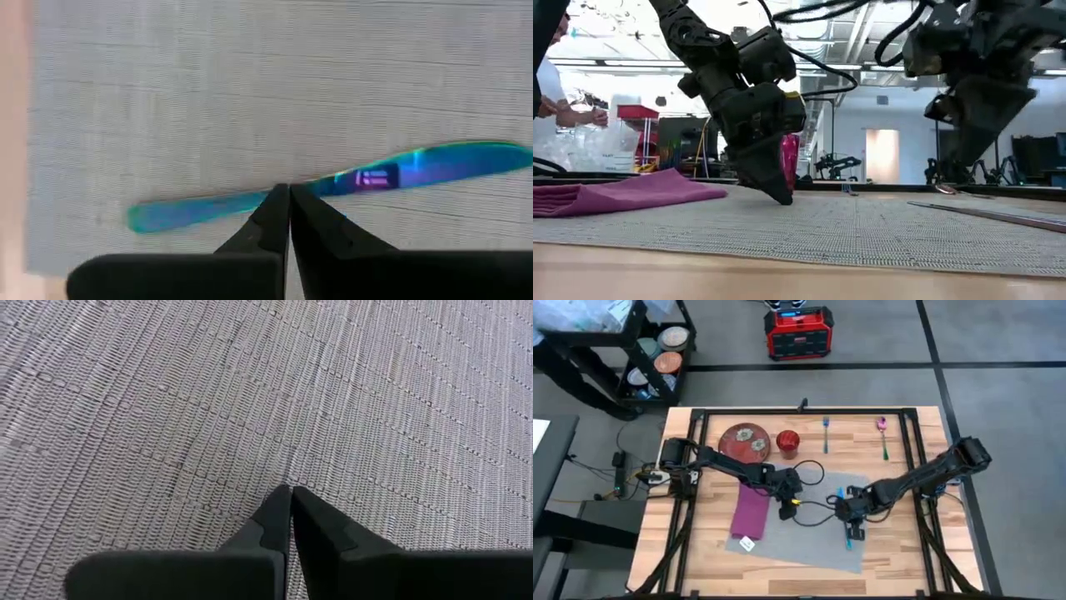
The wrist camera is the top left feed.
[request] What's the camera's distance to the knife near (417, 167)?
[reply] 146 millimeters
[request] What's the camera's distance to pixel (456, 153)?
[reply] 143 millimeters
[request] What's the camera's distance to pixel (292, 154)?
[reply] 155 millimeters
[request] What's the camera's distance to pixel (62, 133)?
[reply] 174 millimeters
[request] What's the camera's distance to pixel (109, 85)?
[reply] 168 millimeters
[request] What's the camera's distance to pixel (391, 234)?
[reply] 150 millimeters
